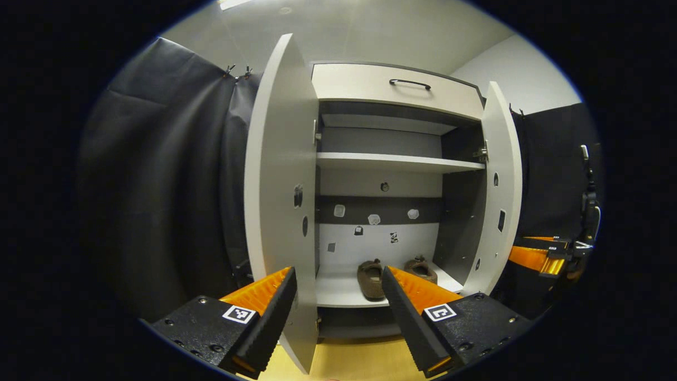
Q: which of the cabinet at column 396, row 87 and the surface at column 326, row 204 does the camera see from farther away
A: My answer is the surface at column 326, row 204.
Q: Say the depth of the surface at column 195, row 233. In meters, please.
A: The surface at column 195, row 233 sits about 0.500 meters away.
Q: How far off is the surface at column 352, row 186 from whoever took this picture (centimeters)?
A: 67.4 centimeters, roughly.
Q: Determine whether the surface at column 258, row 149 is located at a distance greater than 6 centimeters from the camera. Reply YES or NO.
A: YES
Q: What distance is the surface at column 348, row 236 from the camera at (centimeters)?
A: I'd say 68.2 centimeters.
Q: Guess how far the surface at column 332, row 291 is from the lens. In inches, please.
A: It's roughly 19.9 inches from the lens.
